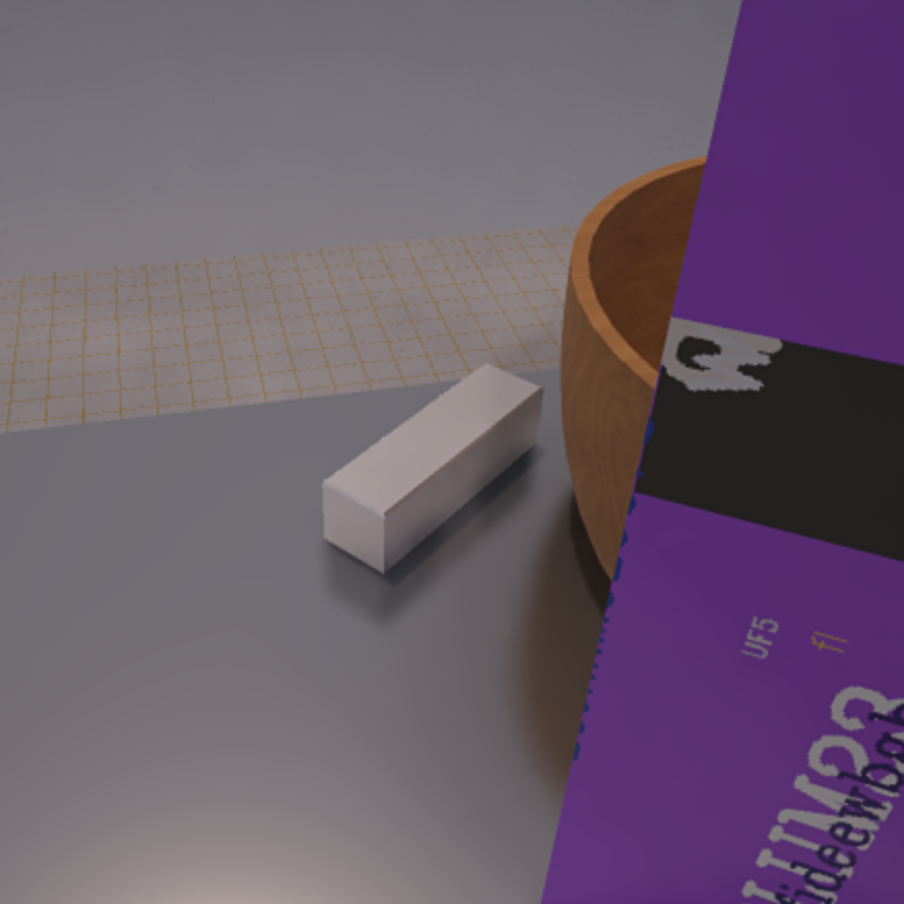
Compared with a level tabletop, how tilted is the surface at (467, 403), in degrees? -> 0
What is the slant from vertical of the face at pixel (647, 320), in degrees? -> 11
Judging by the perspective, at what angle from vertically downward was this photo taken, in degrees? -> 52
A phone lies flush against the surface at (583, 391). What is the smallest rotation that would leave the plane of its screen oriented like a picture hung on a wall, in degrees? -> 3
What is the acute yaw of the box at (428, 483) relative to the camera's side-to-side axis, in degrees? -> 53
